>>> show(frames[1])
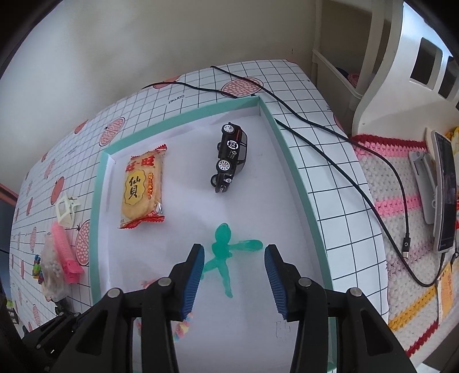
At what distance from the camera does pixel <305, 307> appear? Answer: 6.1 centimetres
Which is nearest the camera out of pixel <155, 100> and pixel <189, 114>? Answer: Pixel <189, 114>
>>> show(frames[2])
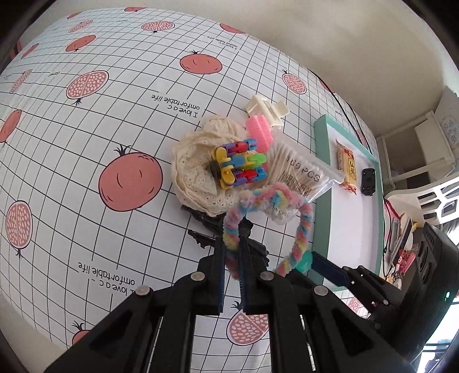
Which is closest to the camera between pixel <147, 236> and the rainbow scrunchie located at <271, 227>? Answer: Pixel <147, 236>
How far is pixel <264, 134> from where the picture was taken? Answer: 19.3 centimetres
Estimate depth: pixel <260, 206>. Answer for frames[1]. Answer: 16.6 centimetres
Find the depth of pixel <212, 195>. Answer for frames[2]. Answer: 15.0 centimetres
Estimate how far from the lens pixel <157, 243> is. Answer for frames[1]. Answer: 16.8 centimetres
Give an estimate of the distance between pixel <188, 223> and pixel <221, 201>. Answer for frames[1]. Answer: 3.9 centimetres
